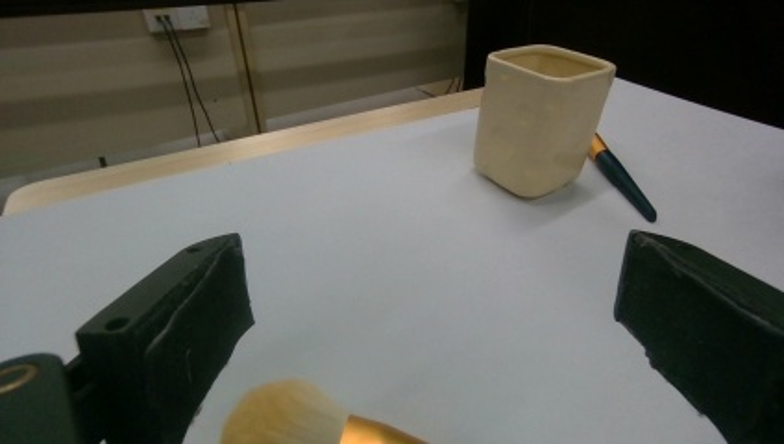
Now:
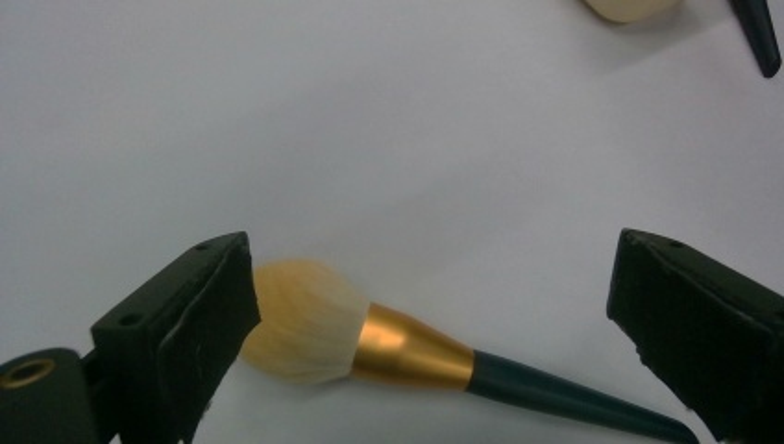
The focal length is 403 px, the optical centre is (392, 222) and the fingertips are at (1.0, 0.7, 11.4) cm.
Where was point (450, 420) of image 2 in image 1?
out of view
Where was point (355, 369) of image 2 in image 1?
out of view
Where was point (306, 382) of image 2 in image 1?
out of view
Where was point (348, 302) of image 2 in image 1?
[329, 409]
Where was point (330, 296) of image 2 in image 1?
[313, 403]
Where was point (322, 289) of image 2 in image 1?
[306, 396]
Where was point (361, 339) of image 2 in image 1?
[342, 441]
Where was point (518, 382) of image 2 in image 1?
out of view
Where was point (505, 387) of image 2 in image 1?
out of view
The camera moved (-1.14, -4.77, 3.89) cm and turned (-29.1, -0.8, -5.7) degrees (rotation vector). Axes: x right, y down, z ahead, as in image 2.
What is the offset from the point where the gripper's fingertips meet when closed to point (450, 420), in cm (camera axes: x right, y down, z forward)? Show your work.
In image 1: out of view, so can't triangulate
Estimated depth ≈ 16.9 cm
Right of the camera = (x − centre x) × depth / focal length = (450 − 392) × 16.9 / 403 = 2.4 cm
Down from the camera = (y − centre y) × depth / focal length = (420 − 222) × 16.9 / 403 = 8.3 cm
From the fingertips = (right, down, depth) − fingertips = (2.4, 8.3, 16.9) − (1.0, 0.7, 11.4) = (1.4, 7.6, 5.5) cm
If I closed now, would that point be between the fingertips? no
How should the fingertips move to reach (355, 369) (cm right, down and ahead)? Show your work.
In image 1: out of view, so can't triangulate
Estimated depth ≈ 15.5 cm
Right of the camera = (x − centre x) × depth / focal length = (355 − 392) × 15.5 / 403 = -1.4 cm
Down from the camera = (y − centre y) × depth / focal length = (369 − 222) × 15.5 / 403 = 5.7 cm
From the fingertips = (right, down, depth) − fingertips = (-1.4, 5.7, 15.5) − (1.0, 0.7, 11.4) = (-2.4, 5.0, 4.1) cm
If I closed now, would that point be between the fingertips? no
